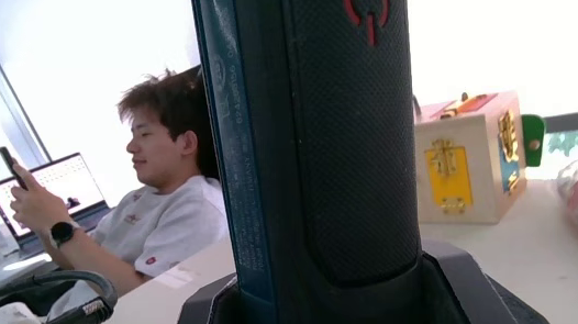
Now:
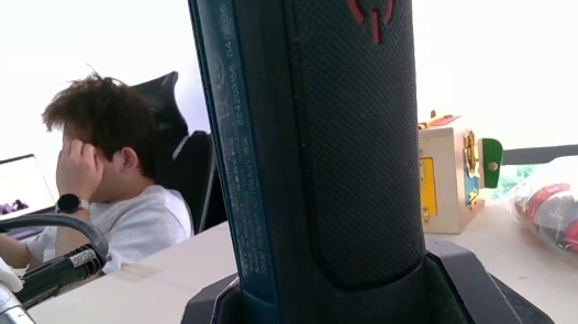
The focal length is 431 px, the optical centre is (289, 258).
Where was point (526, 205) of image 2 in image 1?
[570, 193]
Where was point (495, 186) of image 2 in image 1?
[538, 164]
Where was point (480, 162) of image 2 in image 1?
[520, 141]
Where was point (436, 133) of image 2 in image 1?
[467, 121]
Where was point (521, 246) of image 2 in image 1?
[564, 237]
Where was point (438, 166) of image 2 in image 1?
[471, 154]
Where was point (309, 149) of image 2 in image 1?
on the gripper
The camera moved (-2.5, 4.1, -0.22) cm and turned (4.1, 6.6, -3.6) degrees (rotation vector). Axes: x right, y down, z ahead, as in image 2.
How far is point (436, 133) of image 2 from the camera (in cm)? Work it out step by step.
In image 1: (467, 121)
Lens distortion: small
Corrected for the turn = (467, 121) rotated by (-4.1, -6.6, 3.6) degrees = (415, 168)
Parallax in y = 168 - 133 = 35 px
Pixels from centre = 168 - 258 = -90 px
Depth = (focal length × move down - pixels from centre × move ahead) / parallax = (431 × 4.1 - (-90) × (-0.22)) / 35 = (1767.1 - 19.8) / 35 = 1747.3 / 35 = 49.9 cm
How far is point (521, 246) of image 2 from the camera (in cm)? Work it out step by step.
In image 1: (564, 237)
Lens distortion: small
Corrected for the turn = (564, 237) rotated by (-4.1, -6.6, 3.6) degrees = (499, 283)
Parallax in y = 283 - 246 = 37 px
Pixels from centre = 283 - 258 = 25 px
Depth = (focal length × move down - pixels from centre × move ahead) / parallax = (431 × 4.1 - 25 × (-0.22)) / 37 = (1767.1 - (-5.5)) / 37 = 1772.6 / 37 = 47.9 cm
